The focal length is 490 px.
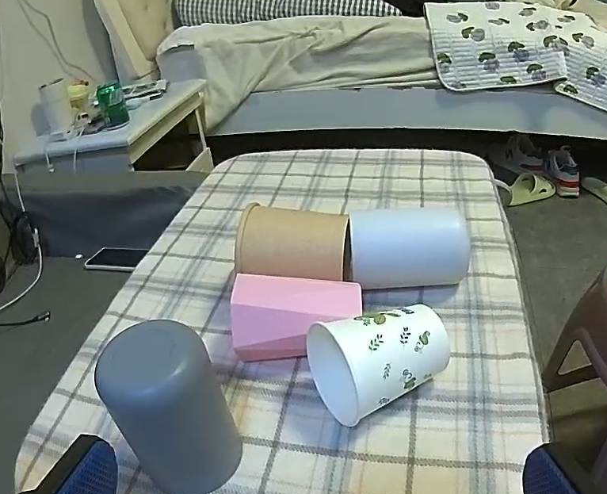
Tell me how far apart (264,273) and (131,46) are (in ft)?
4.62

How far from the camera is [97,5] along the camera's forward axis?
4.396ft

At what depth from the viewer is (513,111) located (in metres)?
1.35

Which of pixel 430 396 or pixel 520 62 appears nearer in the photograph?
pixel 430 396

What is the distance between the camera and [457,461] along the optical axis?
28.0 centimetres

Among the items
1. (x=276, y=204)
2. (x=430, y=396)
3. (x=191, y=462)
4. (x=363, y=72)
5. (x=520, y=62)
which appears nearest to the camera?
(x=191, y=462)

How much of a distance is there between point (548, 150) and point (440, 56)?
0.59m

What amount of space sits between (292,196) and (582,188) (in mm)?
1404

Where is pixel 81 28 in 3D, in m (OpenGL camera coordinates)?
(-0.717, 0.722, -1.359)

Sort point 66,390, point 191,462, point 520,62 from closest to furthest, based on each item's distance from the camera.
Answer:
point 191,462, point 66,390, point 520,62

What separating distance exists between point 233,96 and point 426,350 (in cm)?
135.4

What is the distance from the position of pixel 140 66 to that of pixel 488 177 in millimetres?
1327

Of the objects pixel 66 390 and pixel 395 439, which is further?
pixel 66 390

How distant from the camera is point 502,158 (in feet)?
5.46

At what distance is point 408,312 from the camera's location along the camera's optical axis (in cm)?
32.6

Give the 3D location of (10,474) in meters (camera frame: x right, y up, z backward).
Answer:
(-0.402, -0.293, -0.521)

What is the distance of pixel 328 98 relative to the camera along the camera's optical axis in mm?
1453

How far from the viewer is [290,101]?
148.3 cm

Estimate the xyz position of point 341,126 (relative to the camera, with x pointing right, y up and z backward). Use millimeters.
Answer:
(115, 378, -1495)

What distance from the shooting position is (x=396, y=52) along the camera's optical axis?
137.5 centimetres

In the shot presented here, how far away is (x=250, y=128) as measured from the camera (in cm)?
156.3

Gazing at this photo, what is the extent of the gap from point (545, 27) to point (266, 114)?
919mm
